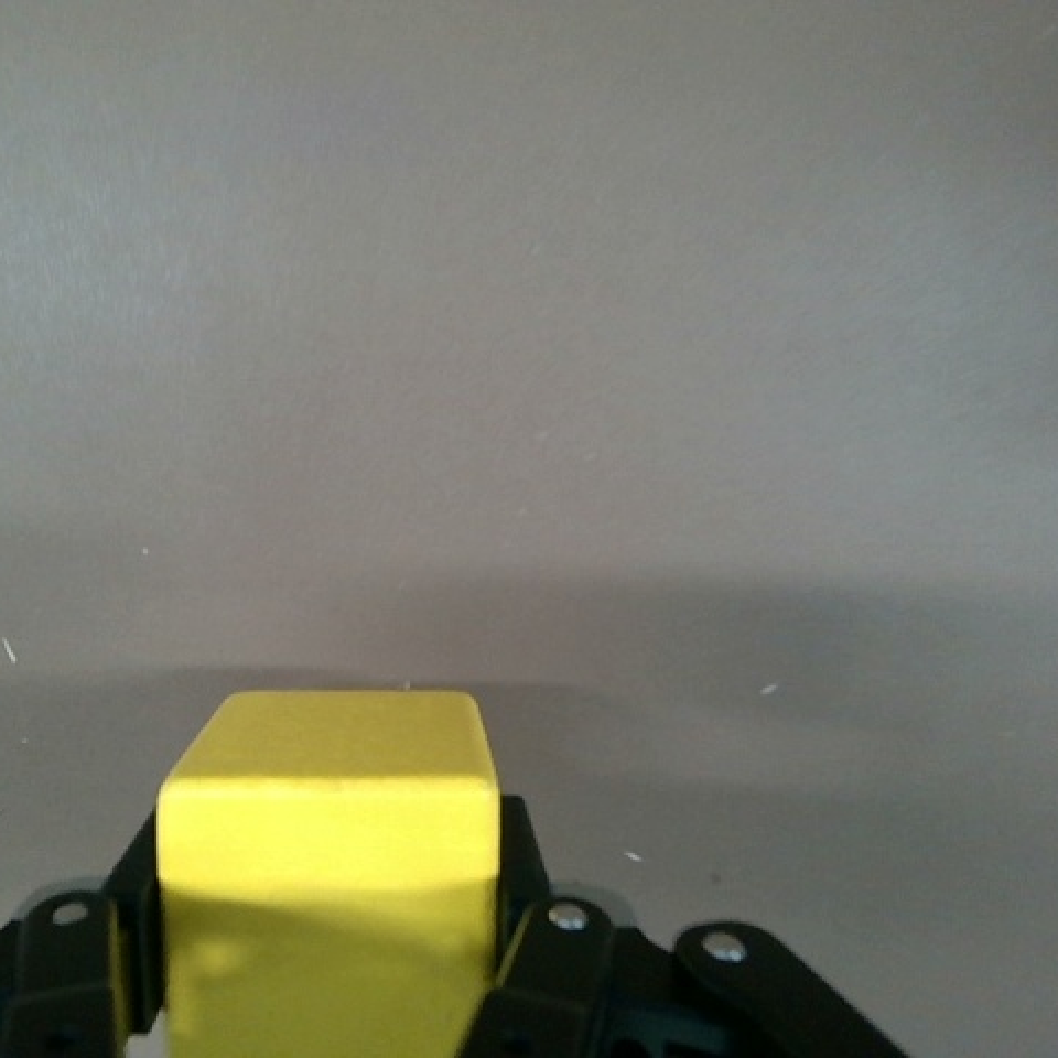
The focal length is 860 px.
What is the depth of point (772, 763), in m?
0.216
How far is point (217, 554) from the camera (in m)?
0.210
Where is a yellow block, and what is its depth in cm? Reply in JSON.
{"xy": [327, 816], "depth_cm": 13.0}
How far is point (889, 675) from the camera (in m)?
0.213
